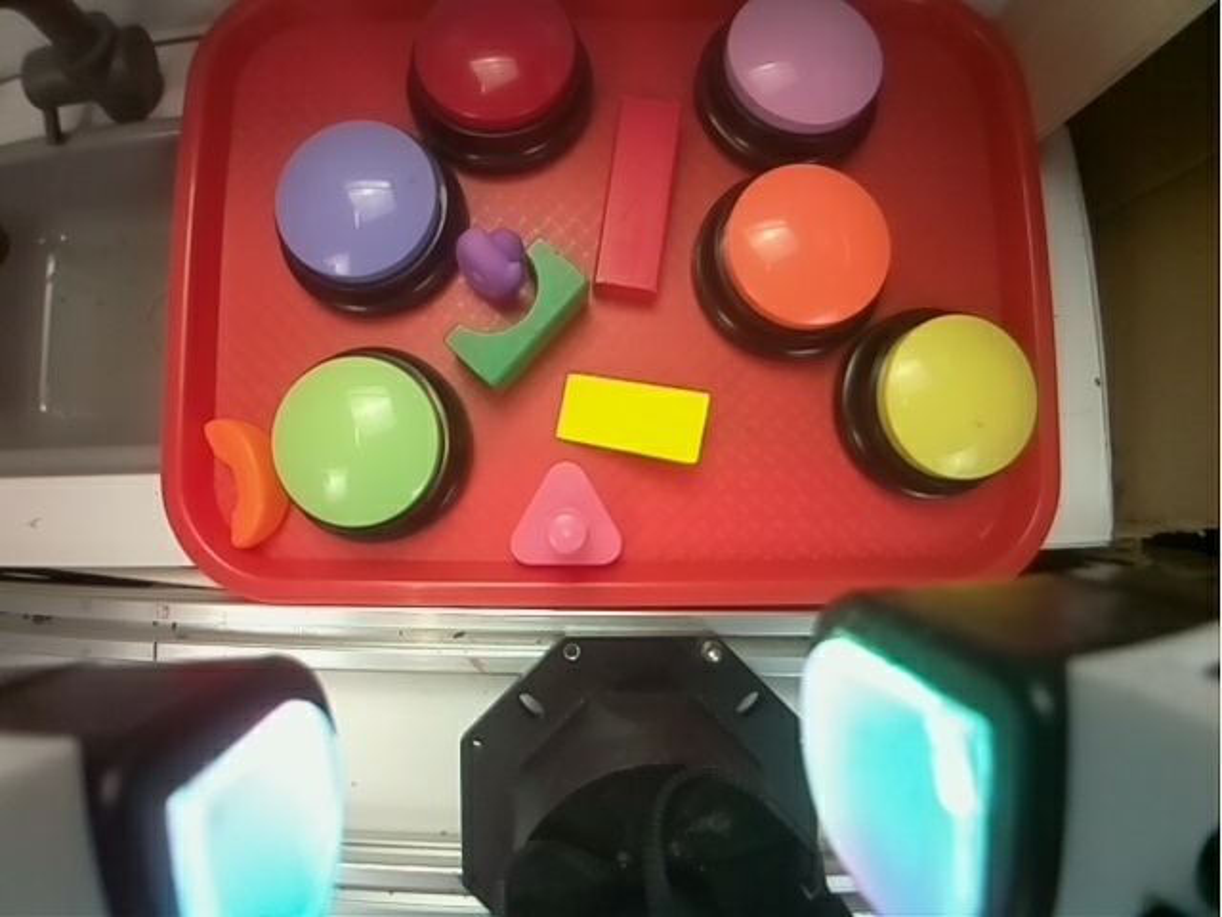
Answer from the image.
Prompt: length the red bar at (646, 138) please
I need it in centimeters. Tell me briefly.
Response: The longest side of the red bar at (646, 138) is approximately 9.3 cm.

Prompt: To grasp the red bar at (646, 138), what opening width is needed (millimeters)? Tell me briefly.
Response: The red bar at (646, 138) is roughly 27 mm across.

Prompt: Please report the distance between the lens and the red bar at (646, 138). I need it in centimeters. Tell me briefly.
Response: In camera coordinates, the red bar at (646, 138) has a depth of 27.9 cm.

